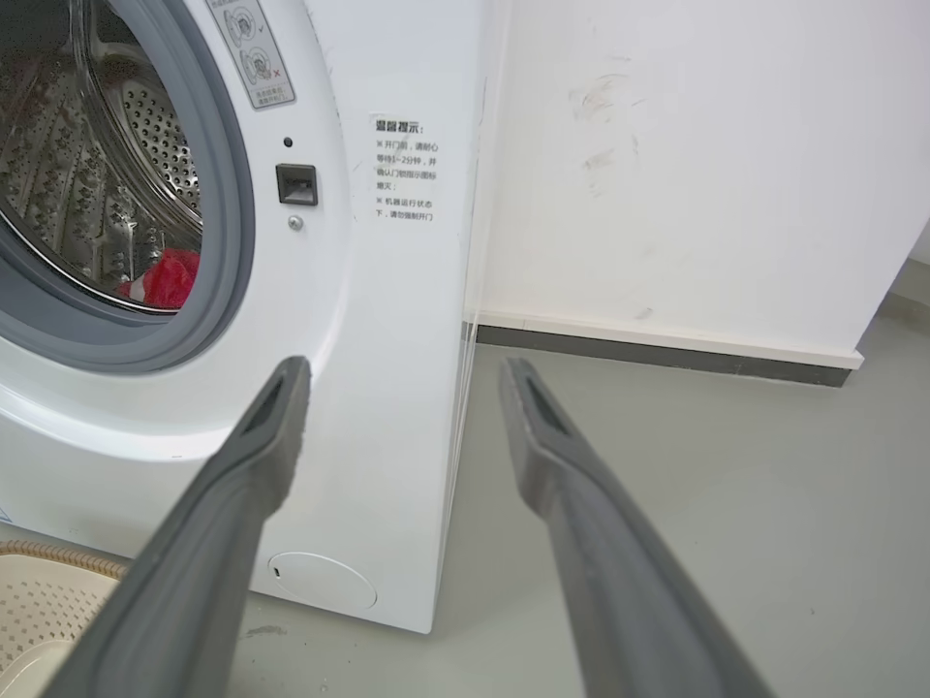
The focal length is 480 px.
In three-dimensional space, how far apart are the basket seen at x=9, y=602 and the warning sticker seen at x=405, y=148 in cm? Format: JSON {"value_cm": 57.8}
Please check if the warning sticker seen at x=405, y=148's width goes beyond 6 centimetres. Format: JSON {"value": false}
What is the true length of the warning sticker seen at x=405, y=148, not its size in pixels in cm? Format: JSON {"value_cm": 4.8}
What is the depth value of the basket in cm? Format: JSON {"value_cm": 46.1}
